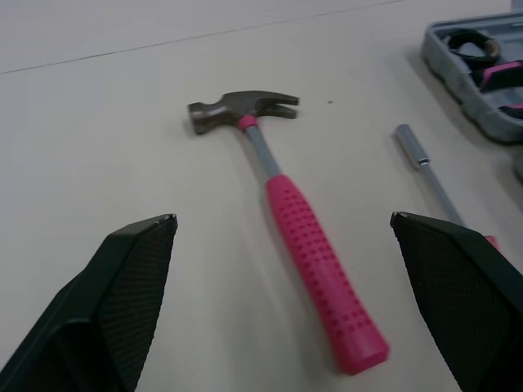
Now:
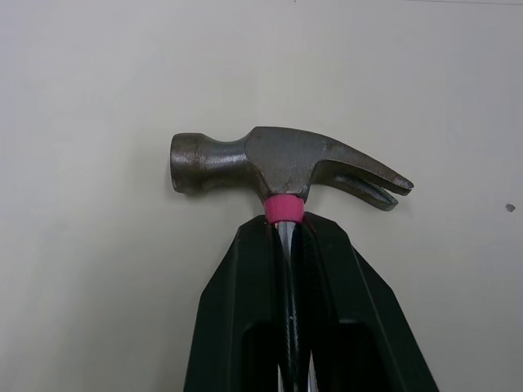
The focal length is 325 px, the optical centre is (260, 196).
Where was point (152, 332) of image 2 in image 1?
[215, 203]
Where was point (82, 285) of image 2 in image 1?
[167, 198]
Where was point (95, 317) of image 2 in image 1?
[182, 208]
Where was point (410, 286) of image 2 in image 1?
[328, 149]
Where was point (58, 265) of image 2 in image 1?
[149, 195]
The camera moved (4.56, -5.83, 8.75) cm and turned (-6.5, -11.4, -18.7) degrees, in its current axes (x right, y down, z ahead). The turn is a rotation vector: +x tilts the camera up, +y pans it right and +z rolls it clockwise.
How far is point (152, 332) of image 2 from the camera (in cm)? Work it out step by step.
Match in image 1: (215, 203)
Lens distortion: small
Without the rotation = (215, 203) rotated by (6.5, 11.4, 18.7) degrees = (285, 162)
Parallax in y = 162 − 332 = -170 px
Pixels from centre = 162 − 196 = -34 px
Depth = (focal length × move down − pixels from centre × move ahead) ÷ parallax = (325 × (-5.83) − (-34) × 8.75) ÷ (-170) = (-1894.75 − (-297.5)) ÷ (-170) = -1597.25 ÷ (-170) = 9.4 cm
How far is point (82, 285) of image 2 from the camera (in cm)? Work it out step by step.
Match in image 1: (167, 198)
Lens distortion: small
Without the rotation = (167, 198) rotated by (6.5, 11.4, 18.7) degrees = (242, 143)
Parallax in x = 242 − 82 = 160 px
Pixels from centre = 242 − 260 = -18 px
Depth = (focal length × move right − pixels from centre × move ahead) ÷ parallax = (325 × 4.56 − (-18) × 8.75) ÷ 160 = (1482 − (-157.5)) ÷ 160 = 1639.5 ÷ 160 = 10.2 cm
